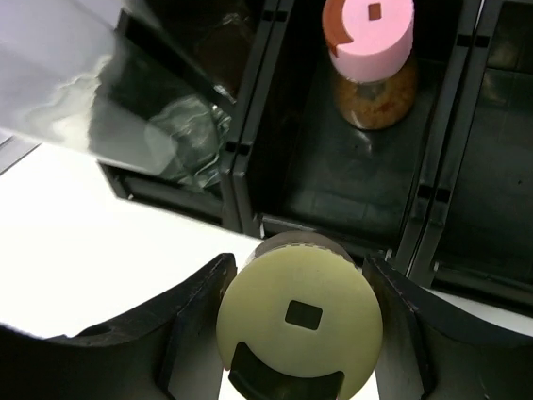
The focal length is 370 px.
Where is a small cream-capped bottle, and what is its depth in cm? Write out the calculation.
Location: (274, 306)
Opposite edges: (248, 399), (351, 261)
Span in pixels = sqrt((351 - 248)^2 + (399 - 261)^2) = 172 px
Actual span: about 4.6 cm
Distance = focal length * actual span / span in pixels = 370 * 4.6 / 172 = 9.9 cm
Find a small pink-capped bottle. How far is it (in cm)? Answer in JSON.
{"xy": [367, 28], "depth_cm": 19.0}
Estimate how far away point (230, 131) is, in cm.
23.7
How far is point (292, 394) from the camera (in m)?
0.098
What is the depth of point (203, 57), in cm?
23.6
